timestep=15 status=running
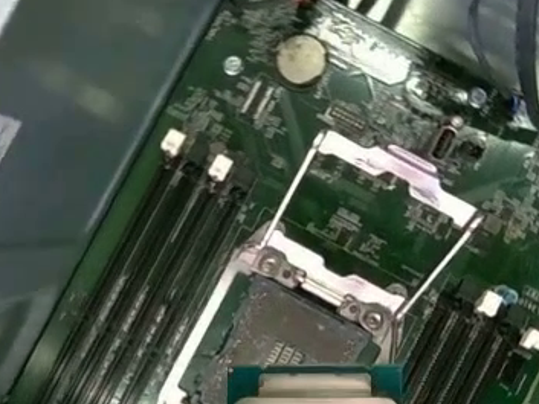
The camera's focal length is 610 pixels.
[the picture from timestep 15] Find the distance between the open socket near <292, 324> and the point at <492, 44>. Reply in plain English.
Approximately 15 cm.
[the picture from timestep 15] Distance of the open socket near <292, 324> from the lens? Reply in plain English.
About 24 cm from the camera.
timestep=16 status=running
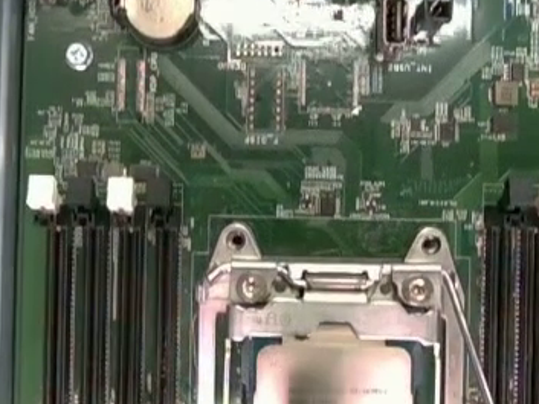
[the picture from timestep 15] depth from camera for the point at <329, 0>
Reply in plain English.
I'd say 25 cm.
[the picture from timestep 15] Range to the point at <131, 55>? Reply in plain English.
19 cm from the camera.
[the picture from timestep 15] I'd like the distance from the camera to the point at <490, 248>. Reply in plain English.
Maybe 24 cm.
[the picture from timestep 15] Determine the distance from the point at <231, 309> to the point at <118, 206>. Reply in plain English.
That's roughly 6 cm.
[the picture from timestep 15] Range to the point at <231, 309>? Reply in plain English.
Around 24 cm.
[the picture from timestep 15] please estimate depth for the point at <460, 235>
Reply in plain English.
About 24 cm from the camera.
